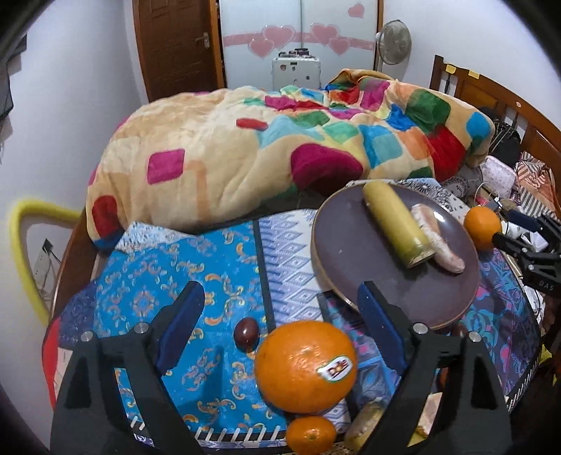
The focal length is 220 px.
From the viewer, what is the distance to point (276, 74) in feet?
4.256

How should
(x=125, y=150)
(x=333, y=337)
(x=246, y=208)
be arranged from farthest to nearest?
(x=125, y=150) → (x=246, y=208) → (x=333, y=337)

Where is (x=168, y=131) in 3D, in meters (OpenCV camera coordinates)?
(-0.288, -0.241, 0.459)

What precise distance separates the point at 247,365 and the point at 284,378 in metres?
0.060

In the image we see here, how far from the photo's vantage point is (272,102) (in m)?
0.751

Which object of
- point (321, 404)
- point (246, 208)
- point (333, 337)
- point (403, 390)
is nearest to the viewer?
point (403, 390)

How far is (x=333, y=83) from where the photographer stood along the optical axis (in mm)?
926

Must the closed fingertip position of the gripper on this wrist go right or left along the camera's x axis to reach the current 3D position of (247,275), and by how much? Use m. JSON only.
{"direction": "left", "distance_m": 0.032}

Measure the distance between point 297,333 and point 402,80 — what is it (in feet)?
6.999

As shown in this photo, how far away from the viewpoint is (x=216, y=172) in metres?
0.395

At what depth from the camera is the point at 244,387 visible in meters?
0.128

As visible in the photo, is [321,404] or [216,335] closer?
[321,404]

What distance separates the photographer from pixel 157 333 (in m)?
0.065

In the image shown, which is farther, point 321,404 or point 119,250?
point 119,250

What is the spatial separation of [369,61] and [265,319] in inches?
91.63

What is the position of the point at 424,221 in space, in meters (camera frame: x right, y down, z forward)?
(0.155, -0.004, 0.198)

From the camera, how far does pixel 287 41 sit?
133.7cm

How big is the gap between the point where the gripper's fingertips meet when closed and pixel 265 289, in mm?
66

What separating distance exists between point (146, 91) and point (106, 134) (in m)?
0.970

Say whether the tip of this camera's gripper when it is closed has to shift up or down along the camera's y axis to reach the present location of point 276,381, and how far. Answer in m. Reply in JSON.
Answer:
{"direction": "down", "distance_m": 0.052}

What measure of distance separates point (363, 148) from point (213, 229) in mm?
371

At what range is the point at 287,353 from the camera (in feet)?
0.345

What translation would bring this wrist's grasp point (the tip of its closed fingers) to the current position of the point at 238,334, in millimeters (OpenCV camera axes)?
(-32, 49, 18)

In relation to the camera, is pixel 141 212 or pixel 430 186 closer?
pixel 430 186

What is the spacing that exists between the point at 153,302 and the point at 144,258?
0.062 meters

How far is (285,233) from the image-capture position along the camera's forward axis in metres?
0.233

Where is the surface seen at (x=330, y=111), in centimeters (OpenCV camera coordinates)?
(15.2, -35.0, 58.5)
